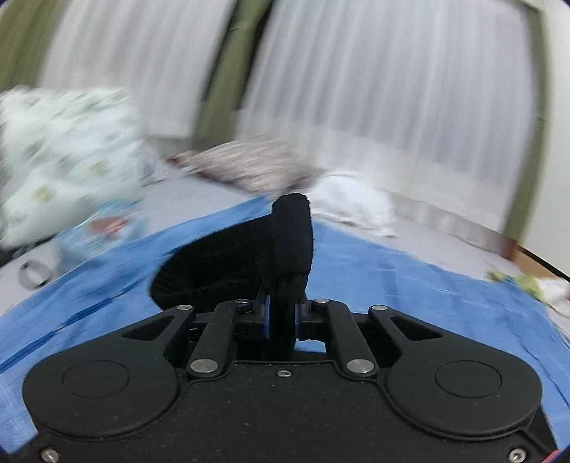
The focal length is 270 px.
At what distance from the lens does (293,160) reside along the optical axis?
4.641 ft

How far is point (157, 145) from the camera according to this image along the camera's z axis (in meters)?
1.411

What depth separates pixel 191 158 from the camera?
3.716 feet

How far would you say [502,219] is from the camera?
54.84 inches

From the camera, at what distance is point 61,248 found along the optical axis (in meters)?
0.277

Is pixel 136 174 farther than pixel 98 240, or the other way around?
pixel 136 174

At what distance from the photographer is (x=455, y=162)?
4.754ft

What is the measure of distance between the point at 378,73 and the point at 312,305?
1.782 m

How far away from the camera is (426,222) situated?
1.629 metres

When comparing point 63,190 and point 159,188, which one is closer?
point 63,190

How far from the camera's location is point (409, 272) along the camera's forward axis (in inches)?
25.34

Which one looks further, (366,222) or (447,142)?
(447,142)

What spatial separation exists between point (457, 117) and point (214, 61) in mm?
1663

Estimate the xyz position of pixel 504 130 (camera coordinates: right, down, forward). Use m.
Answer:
(1.506, -0.626, 1.267)

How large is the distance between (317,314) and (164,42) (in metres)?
1.563

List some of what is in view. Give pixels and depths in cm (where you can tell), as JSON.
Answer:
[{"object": "white printed blanket", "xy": [67, 156], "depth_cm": 39.3}, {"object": "black pants", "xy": [228, 263]}]

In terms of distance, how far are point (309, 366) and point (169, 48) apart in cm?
160.4

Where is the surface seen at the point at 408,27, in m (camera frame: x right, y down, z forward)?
(0.849, -1.331, 1.307)
